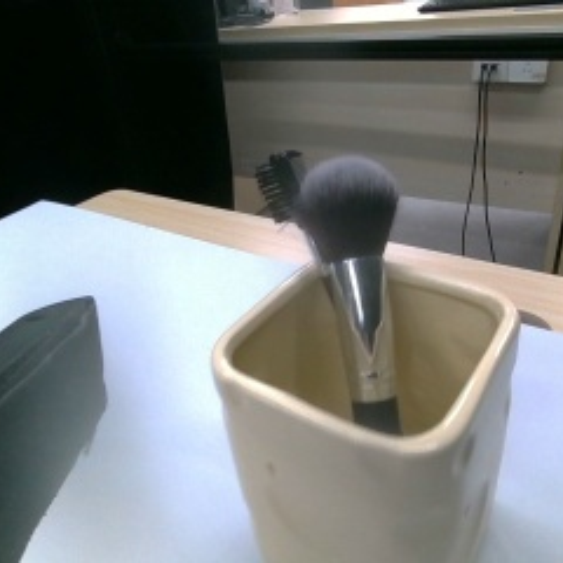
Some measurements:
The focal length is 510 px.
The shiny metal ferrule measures 17 mm across.
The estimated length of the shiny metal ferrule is 50 mm.
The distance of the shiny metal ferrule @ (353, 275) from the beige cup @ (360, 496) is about 73 mm.
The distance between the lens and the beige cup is 136 mm.
